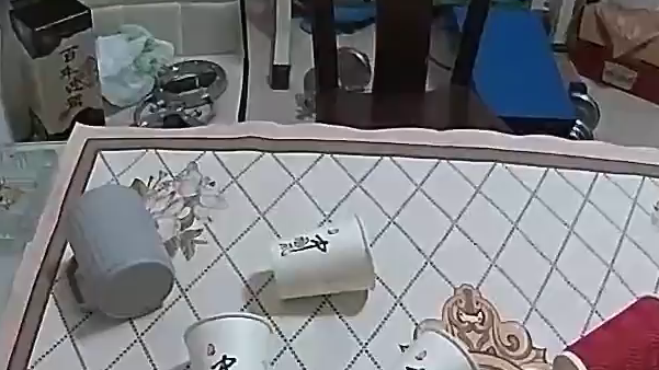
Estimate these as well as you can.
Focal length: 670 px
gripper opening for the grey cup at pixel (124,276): 0.085 m
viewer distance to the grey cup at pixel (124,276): 0.607 m
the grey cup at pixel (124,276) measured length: 0.131 m
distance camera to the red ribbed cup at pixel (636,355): 0.504 m
